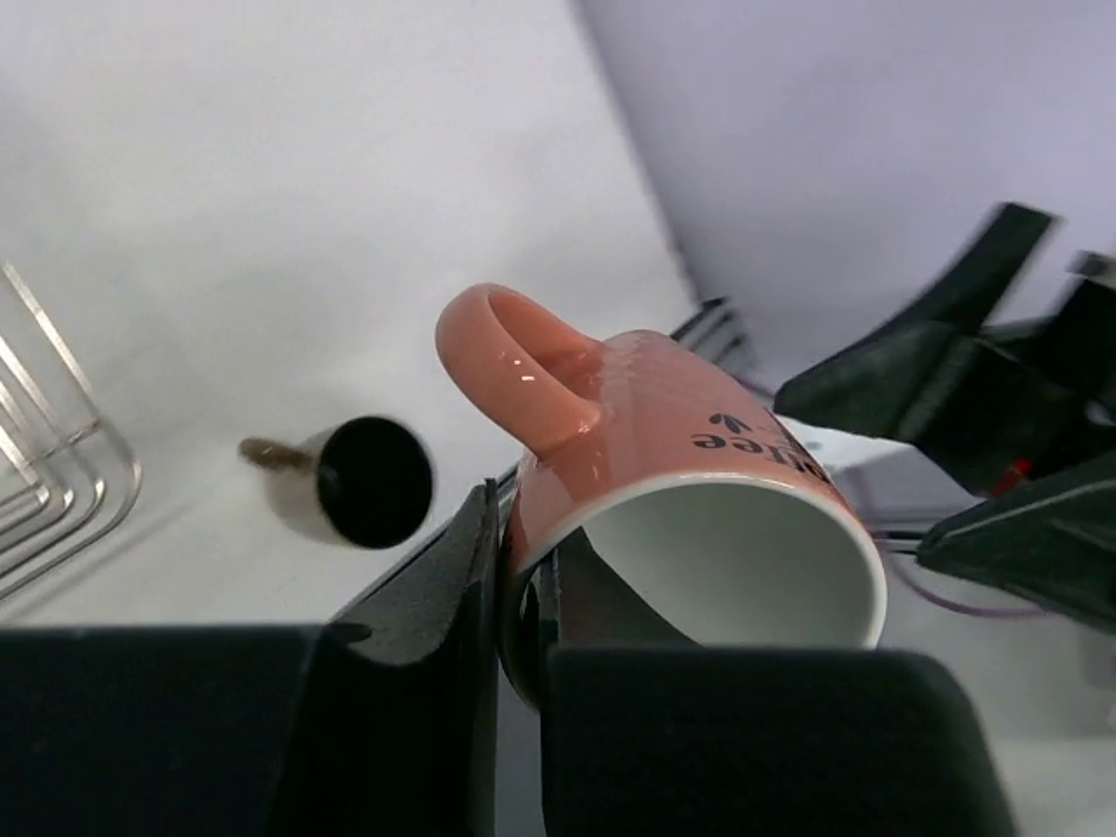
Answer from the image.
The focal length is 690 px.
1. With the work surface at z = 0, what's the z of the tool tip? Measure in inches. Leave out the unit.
11.0
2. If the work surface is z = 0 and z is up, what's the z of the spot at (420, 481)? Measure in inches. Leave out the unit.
3.3
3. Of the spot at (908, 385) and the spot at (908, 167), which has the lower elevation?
spot at (908, 167)
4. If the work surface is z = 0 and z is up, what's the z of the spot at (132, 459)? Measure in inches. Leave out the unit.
0.0
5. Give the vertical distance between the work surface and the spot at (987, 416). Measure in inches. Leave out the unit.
12.8
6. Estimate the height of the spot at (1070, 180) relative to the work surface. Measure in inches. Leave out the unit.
12.8
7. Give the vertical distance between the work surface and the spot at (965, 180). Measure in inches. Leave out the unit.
10.1
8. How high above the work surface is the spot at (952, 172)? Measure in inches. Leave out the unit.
9.8
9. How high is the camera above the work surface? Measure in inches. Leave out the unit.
15.4
